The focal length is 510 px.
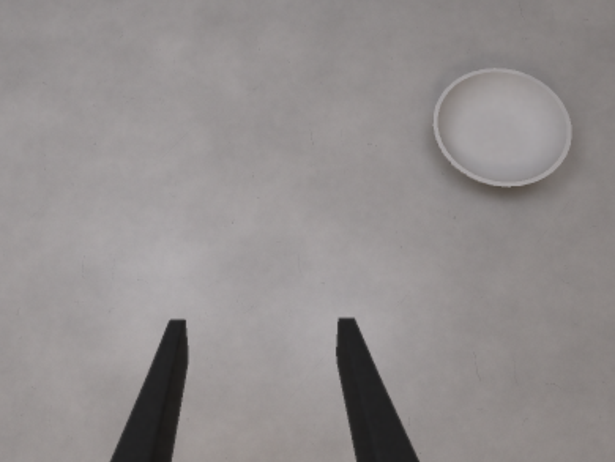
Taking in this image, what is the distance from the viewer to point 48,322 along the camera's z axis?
13.77 inches

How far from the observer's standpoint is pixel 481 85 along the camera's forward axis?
0.383 m

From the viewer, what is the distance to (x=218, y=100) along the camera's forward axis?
1.304ft

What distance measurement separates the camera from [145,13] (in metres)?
0.421

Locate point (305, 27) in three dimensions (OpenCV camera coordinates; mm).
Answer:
(-3, -168, 415)

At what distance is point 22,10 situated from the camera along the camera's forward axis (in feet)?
1.390

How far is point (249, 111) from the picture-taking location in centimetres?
39.4

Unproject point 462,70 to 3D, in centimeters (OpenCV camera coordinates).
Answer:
(11.8, -12.5, 40.3)

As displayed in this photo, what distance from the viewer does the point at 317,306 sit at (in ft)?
1.160

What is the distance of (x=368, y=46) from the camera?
409 millimetres

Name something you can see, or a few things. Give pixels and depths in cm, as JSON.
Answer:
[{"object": "bowl", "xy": [502, 126], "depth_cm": 38.5}]
